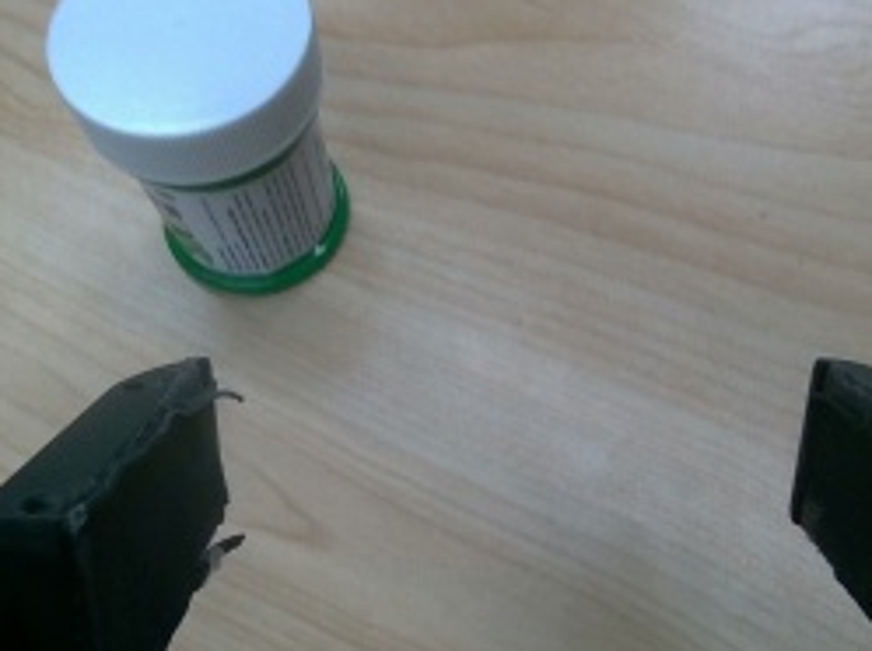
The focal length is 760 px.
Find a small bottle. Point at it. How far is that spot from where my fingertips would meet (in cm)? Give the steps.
Where the fingertips would meet: at (507, 404), depth ≈ 11.2 cm
Small bottle: at (183, 43), depth ≈ 11.4 cm
Ahead = object depth - fingertip depth = 11.4 - 11.2 = 0.2 cm
Right of the fingertips ≈ -4.8 cm
Down from the fingertips ≈ -5.4 cm
Distance = √(ahead² + right² + down²) = √(0.2² + (-4.8)² + (-5.4)²) = 7.2 cm
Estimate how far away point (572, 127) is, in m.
0.173
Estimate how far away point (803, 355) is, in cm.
15.4
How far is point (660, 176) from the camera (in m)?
0.168
